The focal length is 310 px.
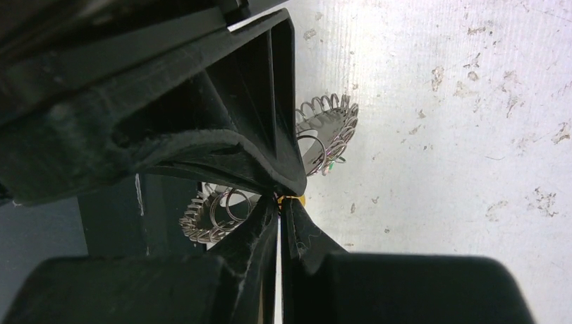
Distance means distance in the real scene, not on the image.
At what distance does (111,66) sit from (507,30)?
33.1cm

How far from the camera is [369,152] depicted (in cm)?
30.1

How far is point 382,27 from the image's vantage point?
0.271 meters

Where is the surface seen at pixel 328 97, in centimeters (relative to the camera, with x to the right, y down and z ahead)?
(4.0, -6.0, 28.6)

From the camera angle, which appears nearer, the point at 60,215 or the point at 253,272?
the point at 253,272

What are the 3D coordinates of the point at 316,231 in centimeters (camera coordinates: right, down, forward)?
(1.0, 2.2, 9.6)

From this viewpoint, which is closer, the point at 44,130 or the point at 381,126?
the point at 44,130

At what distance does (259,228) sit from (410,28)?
0.251 meters

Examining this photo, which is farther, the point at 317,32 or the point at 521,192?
the point at 521,192

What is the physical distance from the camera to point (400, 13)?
0.267m

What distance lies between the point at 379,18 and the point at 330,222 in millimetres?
201

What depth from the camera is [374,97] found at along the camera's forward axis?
0.287 meters

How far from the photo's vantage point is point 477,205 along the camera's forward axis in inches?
12.26

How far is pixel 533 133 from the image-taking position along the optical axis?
0.290m

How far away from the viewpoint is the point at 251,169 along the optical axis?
102mm

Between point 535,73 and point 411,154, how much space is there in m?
0.129

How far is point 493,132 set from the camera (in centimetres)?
29.1
